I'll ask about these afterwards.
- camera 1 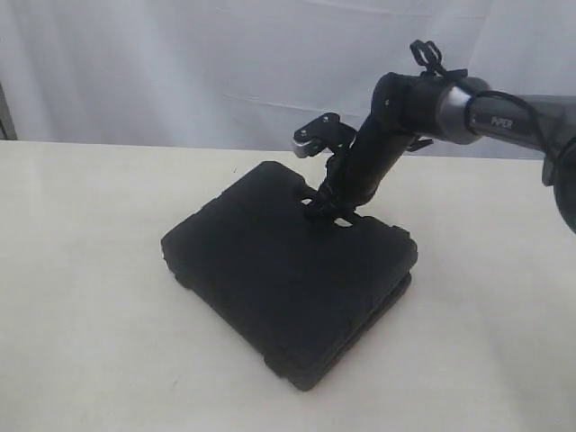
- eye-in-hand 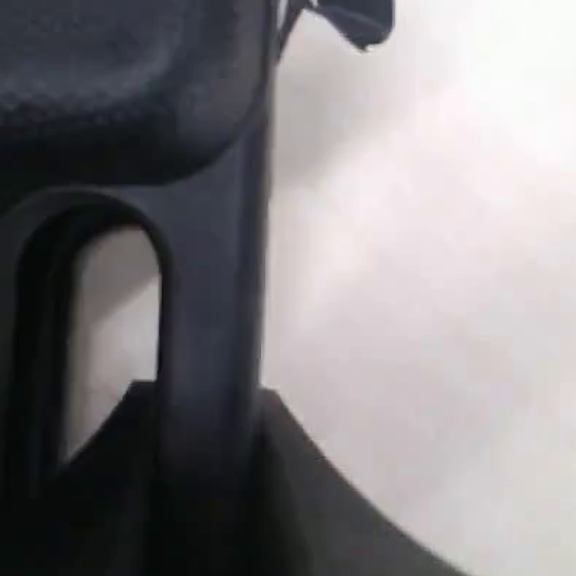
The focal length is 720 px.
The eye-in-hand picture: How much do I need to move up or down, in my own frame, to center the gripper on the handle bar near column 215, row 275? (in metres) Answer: Just 0.038 m up.
